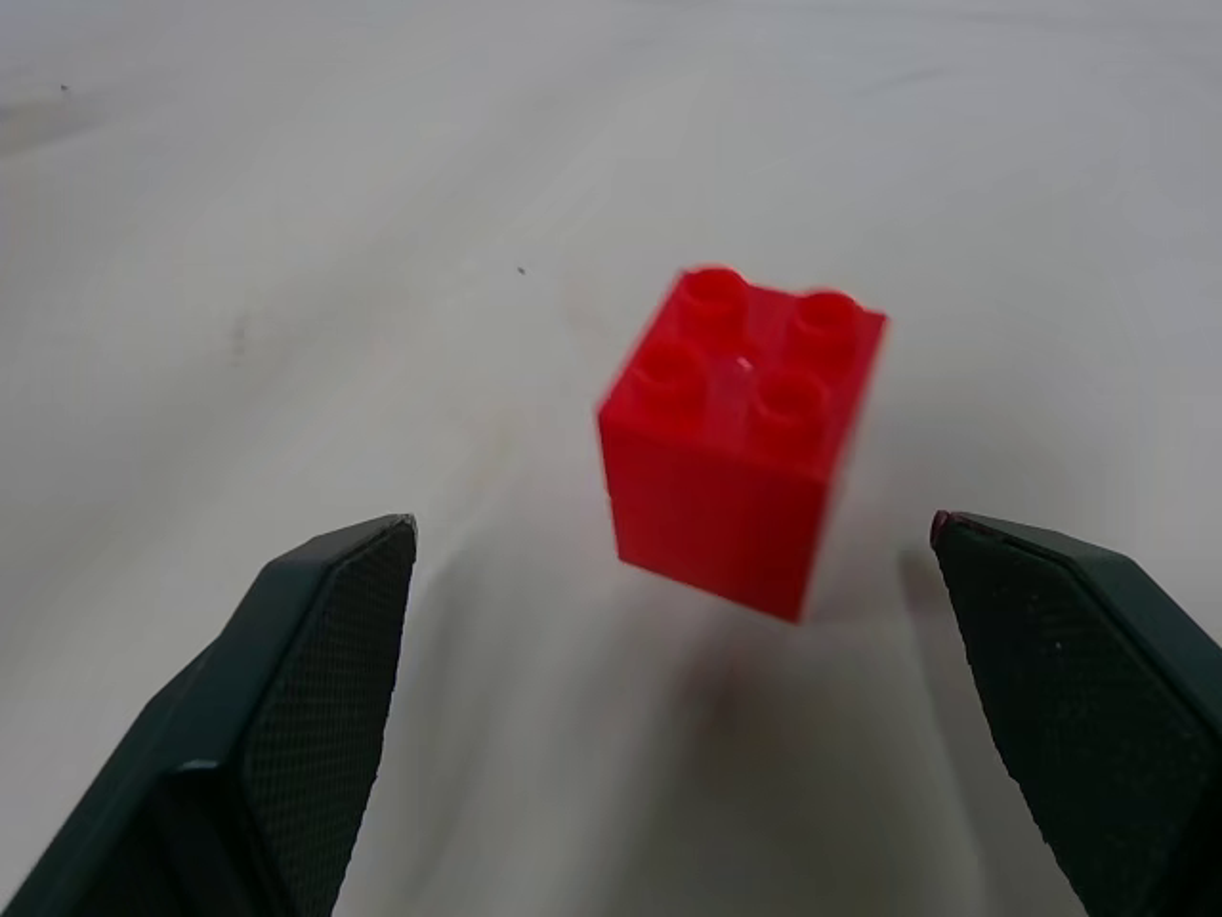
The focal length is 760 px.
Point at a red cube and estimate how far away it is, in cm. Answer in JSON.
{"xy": [743, 436], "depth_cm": 8.9}
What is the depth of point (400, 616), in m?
0.090
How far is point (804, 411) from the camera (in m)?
0.088
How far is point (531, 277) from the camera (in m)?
0.161
